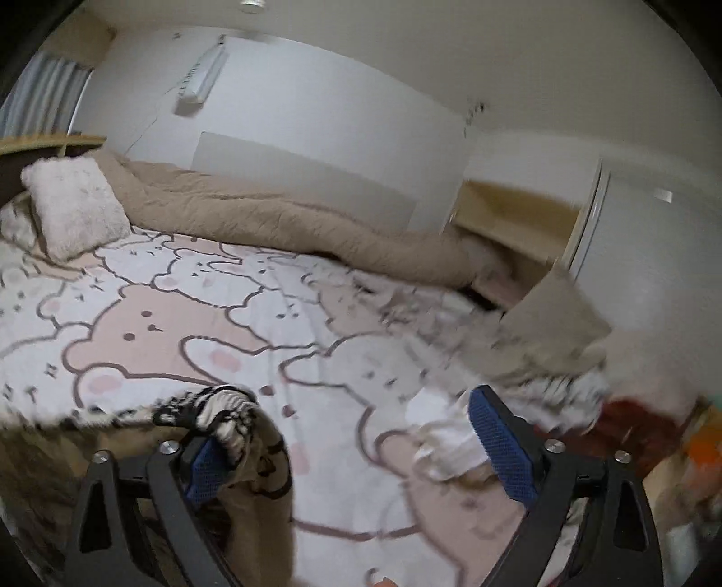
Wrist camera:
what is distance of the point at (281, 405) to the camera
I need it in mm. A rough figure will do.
380 mm from the camera.
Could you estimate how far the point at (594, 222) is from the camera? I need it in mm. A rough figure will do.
723 mm from the camera.
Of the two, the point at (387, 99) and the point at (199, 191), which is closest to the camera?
That would be the point at (199, 191).
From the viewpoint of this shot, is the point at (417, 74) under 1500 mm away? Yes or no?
Yes
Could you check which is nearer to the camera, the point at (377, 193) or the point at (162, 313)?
The nearer one is the point at (162, 313).
